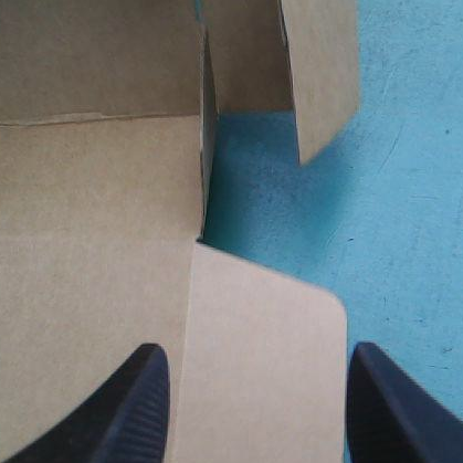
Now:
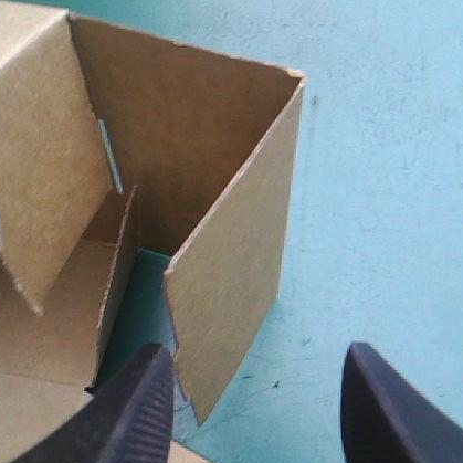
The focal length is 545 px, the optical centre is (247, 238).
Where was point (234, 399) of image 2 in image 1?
hidden
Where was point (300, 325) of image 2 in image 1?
[440, 333]
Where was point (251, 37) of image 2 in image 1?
[424, 28]
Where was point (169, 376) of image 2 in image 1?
on the gripper
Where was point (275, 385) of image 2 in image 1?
hidden
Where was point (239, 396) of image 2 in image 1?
hidden
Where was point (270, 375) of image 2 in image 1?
hidden
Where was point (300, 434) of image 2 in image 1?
hidden
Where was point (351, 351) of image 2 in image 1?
on the gripper
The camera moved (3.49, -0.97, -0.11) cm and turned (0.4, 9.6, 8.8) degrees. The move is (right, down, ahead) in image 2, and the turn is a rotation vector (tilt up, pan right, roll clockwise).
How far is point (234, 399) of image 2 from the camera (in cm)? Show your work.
Same point in image 1: hidden, so can't triangulate
Estimated depth ≈ 33.9 cm
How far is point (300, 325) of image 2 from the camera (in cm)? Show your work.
Same point in image 1: (440, 333)
Lens distortion: small
Without the rotation = (440, 333) rotated by (-0.4, -9.6, -8.8) degrees = (354, 310)
Parallax in x = 354 − 300 = 54 px
Pixels from centre = 354 − 247 = 107 px
Depth = (focal length × move right − pixels from centre × move ahead) / parallax = (545 × 3.49 − 107 × (-0.11)) / 54 = (1902.05 − (-11.77)) / 54 = 1913.82 / 54 = 35.4 cm
